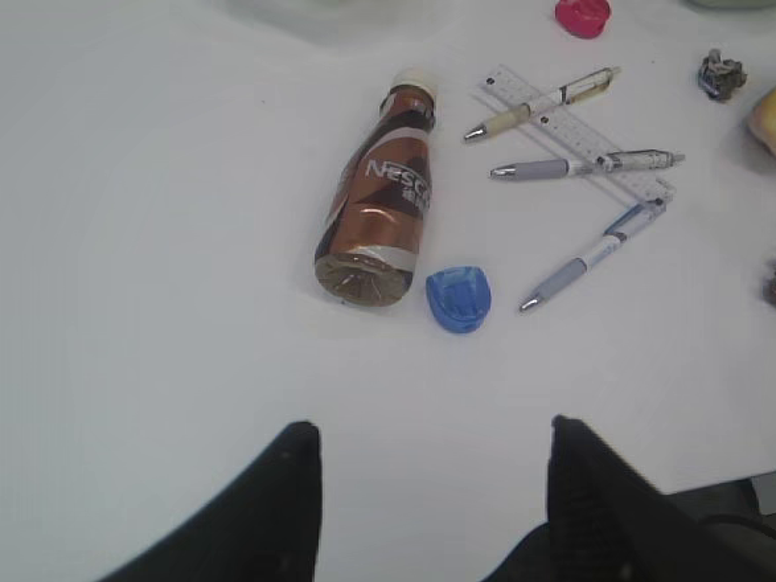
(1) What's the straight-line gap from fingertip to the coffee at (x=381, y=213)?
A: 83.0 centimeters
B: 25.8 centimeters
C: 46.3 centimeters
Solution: B
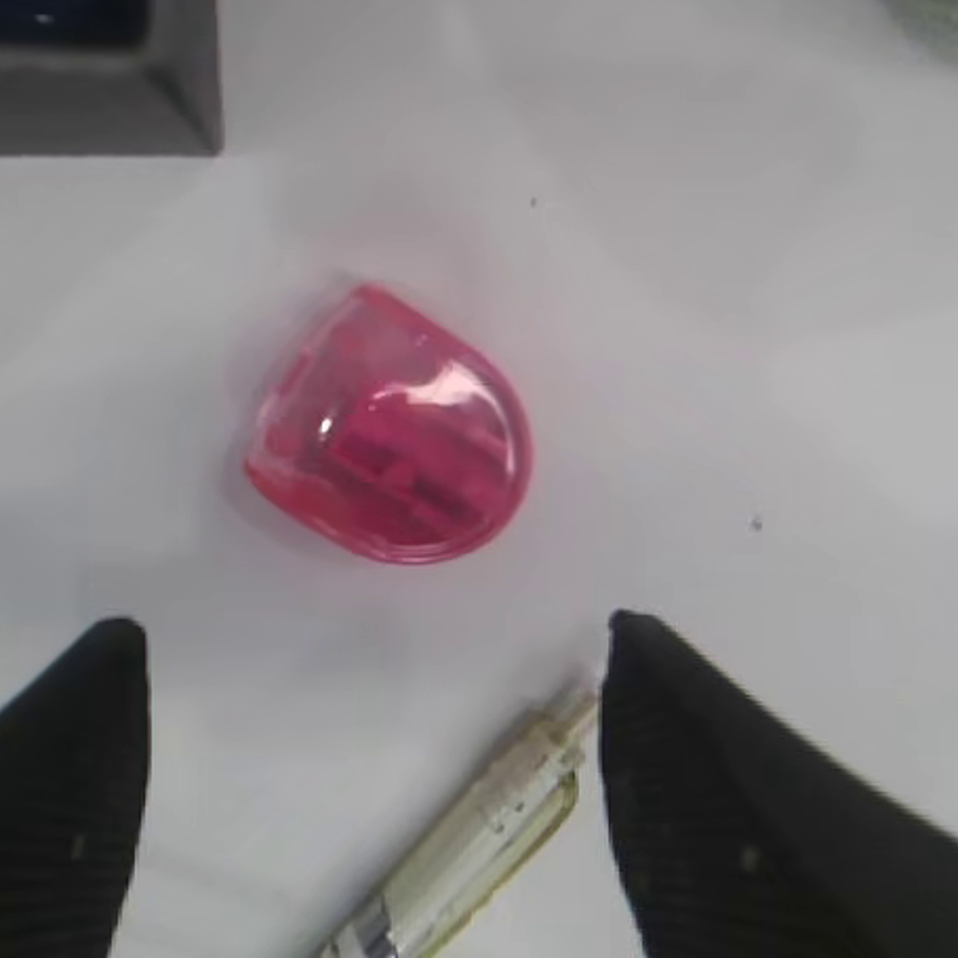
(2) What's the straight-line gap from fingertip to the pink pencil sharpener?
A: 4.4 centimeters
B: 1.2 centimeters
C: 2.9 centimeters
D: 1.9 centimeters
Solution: A
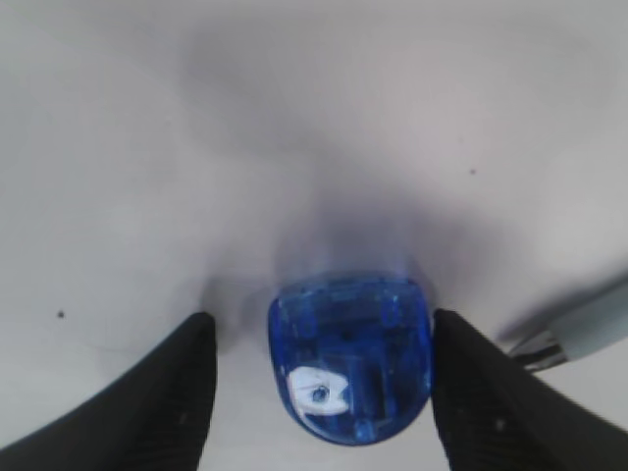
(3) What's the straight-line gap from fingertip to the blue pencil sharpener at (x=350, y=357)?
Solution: 1.6 centimeters
